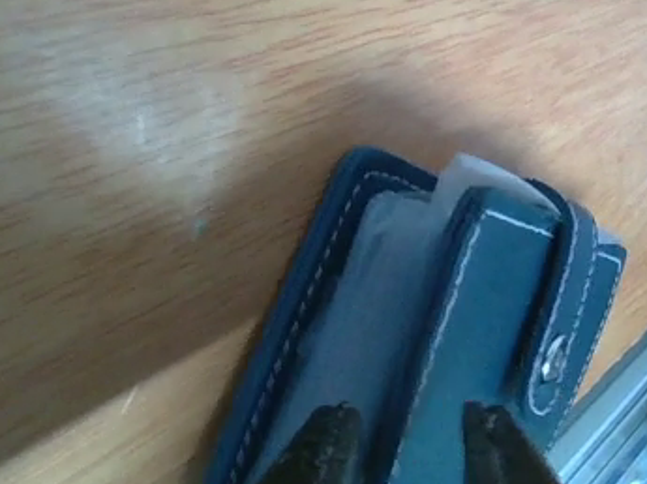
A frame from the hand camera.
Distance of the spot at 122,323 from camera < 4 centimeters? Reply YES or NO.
NO
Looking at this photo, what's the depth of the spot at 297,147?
10 centimeters
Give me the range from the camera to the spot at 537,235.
11 centimeters
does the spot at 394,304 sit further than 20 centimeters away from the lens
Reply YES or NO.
NO
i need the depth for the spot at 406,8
10 centimeters
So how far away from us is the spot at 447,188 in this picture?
10 centimeters
